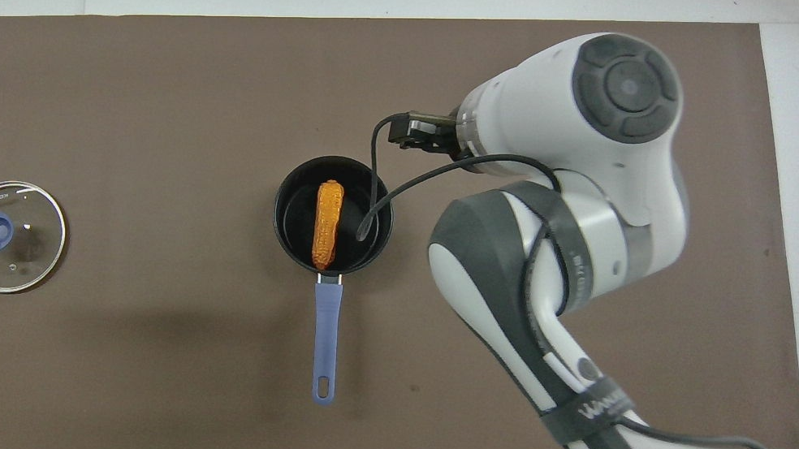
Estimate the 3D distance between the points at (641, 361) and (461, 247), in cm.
65.5
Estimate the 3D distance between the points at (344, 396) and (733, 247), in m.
0.66
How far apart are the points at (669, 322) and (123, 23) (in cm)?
99.8
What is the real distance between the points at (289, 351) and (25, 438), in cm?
40.6
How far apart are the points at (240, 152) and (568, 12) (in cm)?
60.1
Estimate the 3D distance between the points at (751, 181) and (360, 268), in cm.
64.4
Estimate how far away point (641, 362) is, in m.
0.86
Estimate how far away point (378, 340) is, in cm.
85.8
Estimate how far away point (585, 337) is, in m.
0.86
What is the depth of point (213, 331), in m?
0.86
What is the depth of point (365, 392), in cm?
85.1
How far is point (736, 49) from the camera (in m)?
0.93
